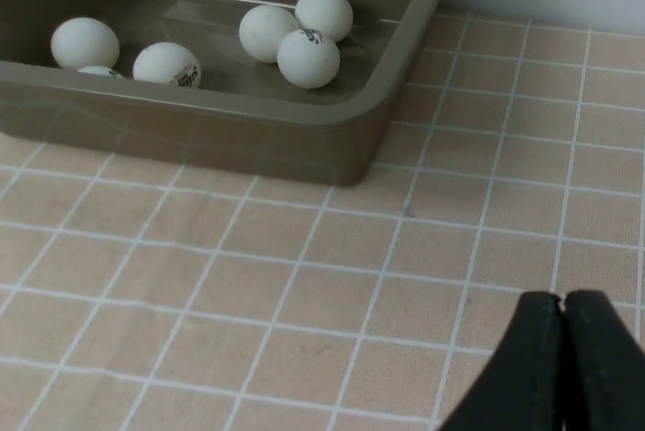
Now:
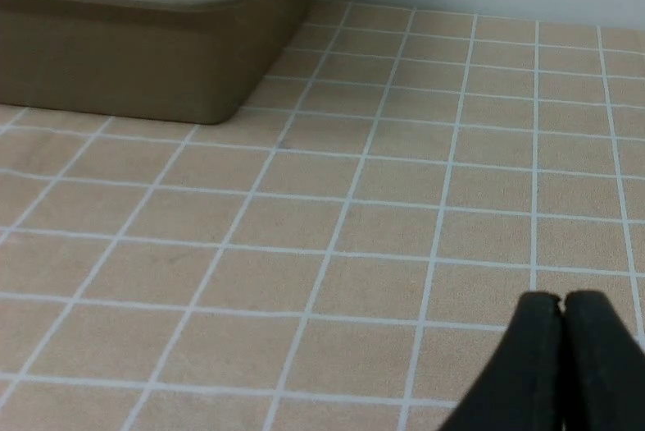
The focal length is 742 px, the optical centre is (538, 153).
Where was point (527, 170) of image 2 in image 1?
[633, 248]
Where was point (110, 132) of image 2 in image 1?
[257, 195]
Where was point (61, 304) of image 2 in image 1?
[232, 399]
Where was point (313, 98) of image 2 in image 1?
[433, 151]
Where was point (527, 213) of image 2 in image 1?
[631, 304]
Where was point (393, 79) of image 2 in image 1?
[508, 124]
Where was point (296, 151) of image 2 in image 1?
[419, 220]
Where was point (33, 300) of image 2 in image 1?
[209, 394]
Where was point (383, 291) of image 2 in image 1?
hidden
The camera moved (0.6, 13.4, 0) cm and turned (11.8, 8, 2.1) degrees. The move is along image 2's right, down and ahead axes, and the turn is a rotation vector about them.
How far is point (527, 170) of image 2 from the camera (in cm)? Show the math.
Match in image 1: (633, 248)
Lens distortion: small
Without the rotation = (633, 248) rotated by (-11.8, -8, -2.1) degrees = (537, 407)
Parallax in y = 407 - 170 = 237 px
Pixels from centre = 407 - 153 = 254 px
Depth = (focal length × move down - pixels from centre × move ahead) / parallax = (742 × 13.4 - 254 × 0) / 237 = (9942.8 - 0) / 237 = 9942.8 / 237 = 42.0 cm
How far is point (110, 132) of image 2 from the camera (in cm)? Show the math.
Match in image 1: (257, 195)
Lens distortion: small
Without the rotation = (257, 195) rotated by (-11.8, -8, -2.1) degrees = (122, 375)
Parallax in y = 375 - 132 = 243 px
Pixels from centre = 375 - 153 = 222 px
Depth = (focal length × move down - pixels from centre × move ahead) / parallax = (742 × 13.4 - 222 × 0) / 243 = (9942.8 - 0) / 243 = 9942.8 / 243 = 40.9 cm
